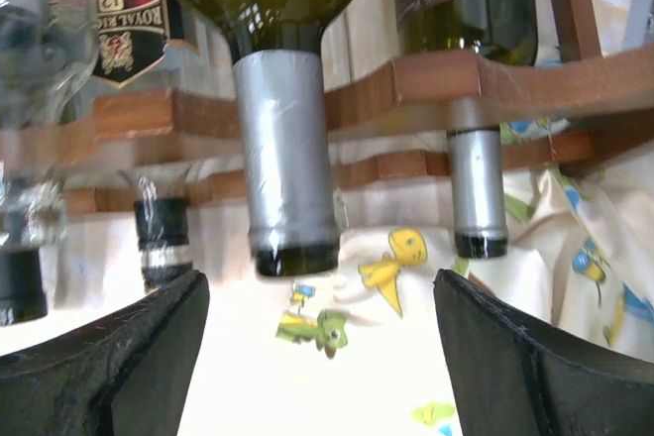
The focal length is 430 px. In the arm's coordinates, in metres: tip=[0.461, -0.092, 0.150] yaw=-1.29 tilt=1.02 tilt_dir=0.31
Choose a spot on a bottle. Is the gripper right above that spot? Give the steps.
Bottle: at (270, 14)
Where the gripper would land: (321, 279)
Error right in the picture ≈ -0.014 m
Error up in the picture ≈ 0.080 m
Picture right, in the arm's axes = (cos(yaw), sin(yaw)) = (cos(-1.29), sin(-1.29)) = (0.277, -0.961)
Picture up, in the arm's axes = (-sin(yaw), cos(yaw)) = (0.961, 0.277)
Move = error right · picture right + error up · picture up = -0.014 · (0.277, -0.961) + 0.080 · (0.961, 0.277) = (0.073, 0.036) m
Goal = tip + move = (0.461, -0.092) + (0.073, 0.036) = (0.534, -0.056) m
Distance to move = √(0.073² + 0.036²) = 0.081 m
Lined up (within 0.02 m)? 0.081 ≥ 0.02, so no
